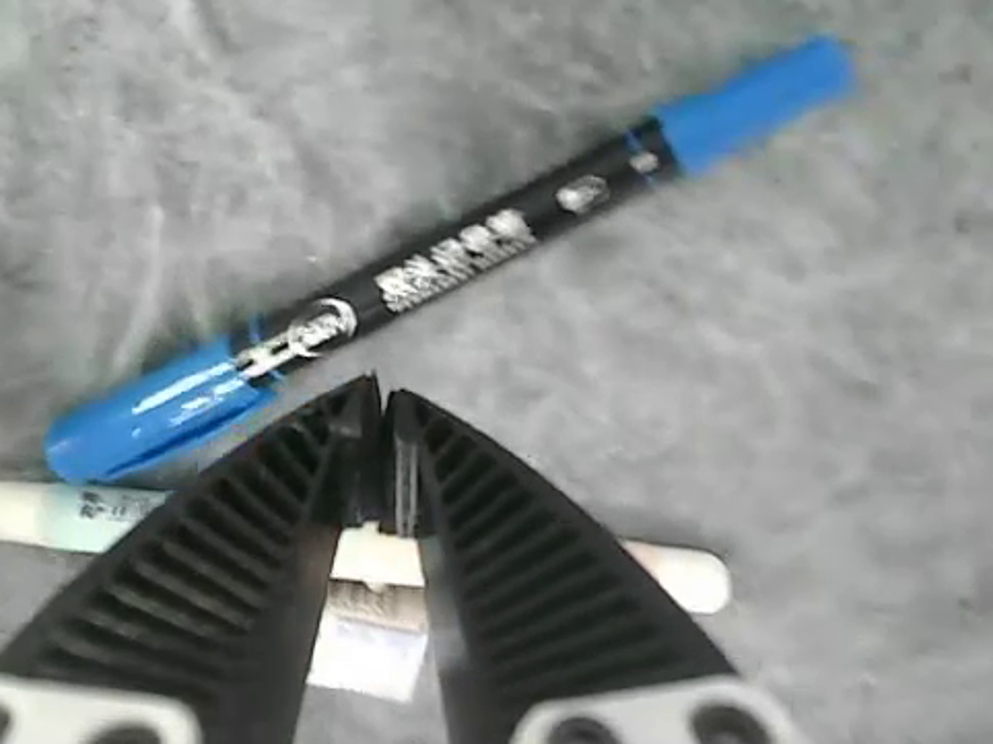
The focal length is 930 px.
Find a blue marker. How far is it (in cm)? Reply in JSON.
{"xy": [450, 260], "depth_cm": 14.8}
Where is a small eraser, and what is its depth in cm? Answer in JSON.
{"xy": [367, 639], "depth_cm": 17.5}
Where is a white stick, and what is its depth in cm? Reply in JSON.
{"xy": [40, 510], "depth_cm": 16.9}
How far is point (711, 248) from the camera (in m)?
0.151
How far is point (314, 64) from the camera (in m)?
0.138
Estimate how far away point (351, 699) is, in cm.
19.9
